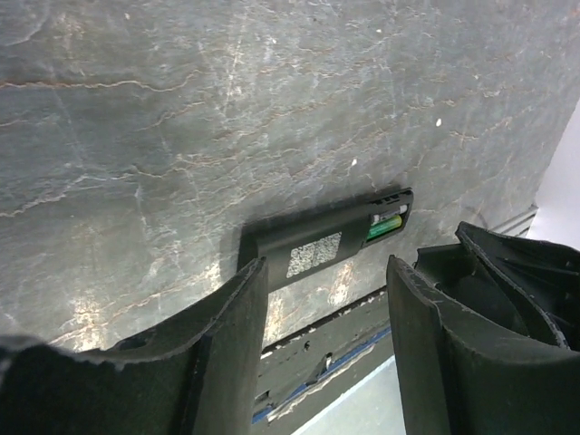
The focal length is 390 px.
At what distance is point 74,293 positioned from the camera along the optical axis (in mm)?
153

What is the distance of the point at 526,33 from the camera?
328 millimetres

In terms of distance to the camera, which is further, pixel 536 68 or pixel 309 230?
pixel 536 68

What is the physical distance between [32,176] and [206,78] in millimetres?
65

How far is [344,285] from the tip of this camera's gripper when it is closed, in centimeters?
15.4

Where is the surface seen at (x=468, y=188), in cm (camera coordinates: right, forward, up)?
(18.8, 39.4, 3.0)

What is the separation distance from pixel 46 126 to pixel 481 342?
0.131 metres

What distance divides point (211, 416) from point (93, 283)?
10.1 centimetres

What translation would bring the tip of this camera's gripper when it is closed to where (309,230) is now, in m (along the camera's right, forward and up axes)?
(-0.003, 0.063, 0.013)

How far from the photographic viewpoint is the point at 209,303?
0.341ft

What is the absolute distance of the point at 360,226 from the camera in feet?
0.801

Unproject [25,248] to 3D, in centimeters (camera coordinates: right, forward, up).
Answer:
(-8.4, 13.5, -1.0)

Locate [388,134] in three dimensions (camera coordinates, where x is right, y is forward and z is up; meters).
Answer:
(0.064, 0.247, 0.054)

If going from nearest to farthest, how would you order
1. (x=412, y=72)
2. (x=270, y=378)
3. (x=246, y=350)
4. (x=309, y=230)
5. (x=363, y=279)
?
(x=246, y=350) < (x=309, y=230) < (x=412, y=72) < (x=270, y=378) < (x=363, y=279)

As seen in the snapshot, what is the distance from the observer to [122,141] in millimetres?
140

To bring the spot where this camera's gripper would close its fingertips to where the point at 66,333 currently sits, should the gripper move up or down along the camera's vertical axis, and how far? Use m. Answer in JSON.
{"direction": "down", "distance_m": 0.024}

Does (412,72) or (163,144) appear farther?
(412,72)

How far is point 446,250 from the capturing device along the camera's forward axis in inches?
9.89

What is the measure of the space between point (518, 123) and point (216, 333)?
45.2 centimetres

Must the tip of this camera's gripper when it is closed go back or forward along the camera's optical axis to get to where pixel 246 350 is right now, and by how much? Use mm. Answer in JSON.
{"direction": "back", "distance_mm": 46}

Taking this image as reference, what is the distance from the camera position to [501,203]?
51.0 cm

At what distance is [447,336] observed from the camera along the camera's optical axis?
0.248 ft

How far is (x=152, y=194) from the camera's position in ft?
0.513

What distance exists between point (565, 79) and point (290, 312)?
1.593 feet

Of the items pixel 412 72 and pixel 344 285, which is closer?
pixel 412 72

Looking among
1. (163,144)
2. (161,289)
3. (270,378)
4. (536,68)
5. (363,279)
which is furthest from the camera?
(536,68)

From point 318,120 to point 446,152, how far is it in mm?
168
